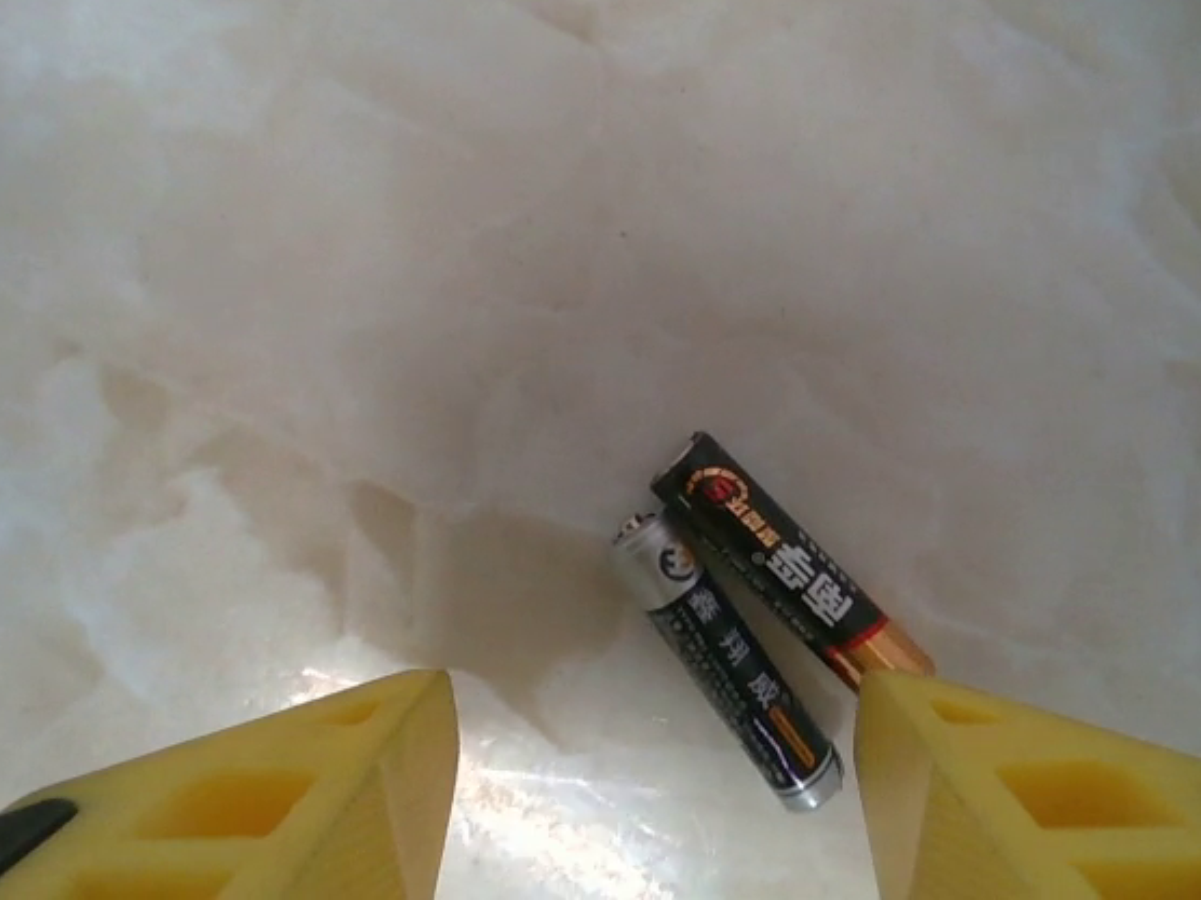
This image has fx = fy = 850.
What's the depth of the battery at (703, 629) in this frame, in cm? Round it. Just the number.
11
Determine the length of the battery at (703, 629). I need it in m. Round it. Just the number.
0.04
